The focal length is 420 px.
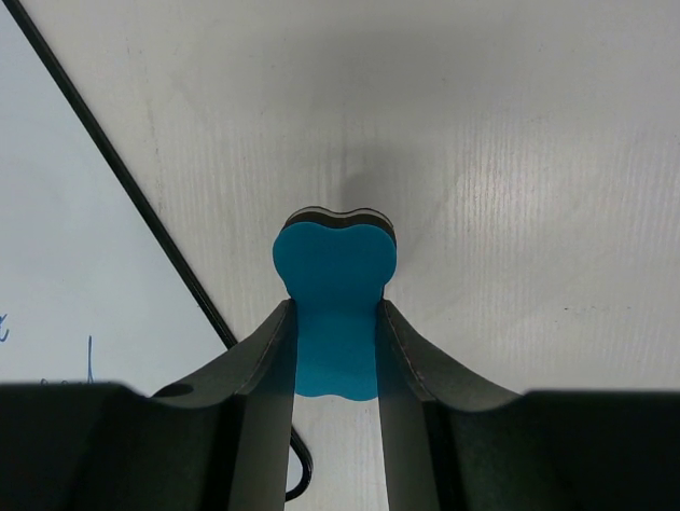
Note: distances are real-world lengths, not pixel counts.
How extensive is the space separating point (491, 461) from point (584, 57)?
198 mm

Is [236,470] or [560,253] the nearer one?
[236,470]

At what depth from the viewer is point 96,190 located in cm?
23.5

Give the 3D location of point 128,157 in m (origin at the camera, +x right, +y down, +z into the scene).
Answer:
(-0.115, -0.053, 0.229)

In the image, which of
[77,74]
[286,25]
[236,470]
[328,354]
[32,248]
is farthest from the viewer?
[32,248]

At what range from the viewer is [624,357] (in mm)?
208

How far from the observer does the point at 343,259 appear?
0.137 metres

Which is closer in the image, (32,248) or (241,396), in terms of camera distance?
(241,396)

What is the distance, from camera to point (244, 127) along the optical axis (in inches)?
8.45

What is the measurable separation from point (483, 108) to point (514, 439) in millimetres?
184

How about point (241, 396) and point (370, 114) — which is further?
point (370, 114)

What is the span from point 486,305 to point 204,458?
0.185 metres

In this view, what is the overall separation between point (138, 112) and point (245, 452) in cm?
21.3

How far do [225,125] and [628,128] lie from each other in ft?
0.621

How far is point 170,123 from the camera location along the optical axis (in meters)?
0.220

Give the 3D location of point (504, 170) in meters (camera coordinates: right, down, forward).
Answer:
(0.078, -0.040, 0.198)

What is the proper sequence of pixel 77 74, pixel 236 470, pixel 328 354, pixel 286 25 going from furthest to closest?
pixel 77 74 → pixel 286 25 → pixel 328 354 → pixel 236 470

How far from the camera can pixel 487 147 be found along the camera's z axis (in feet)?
0.647

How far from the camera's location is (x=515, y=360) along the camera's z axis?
218mm

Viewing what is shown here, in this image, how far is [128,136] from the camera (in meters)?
0.226

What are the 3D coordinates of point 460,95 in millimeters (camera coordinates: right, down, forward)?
(56, -74, 194)

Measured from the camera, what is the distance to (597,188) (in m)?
0.193

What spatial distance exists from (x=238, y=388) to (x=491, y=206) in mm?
165
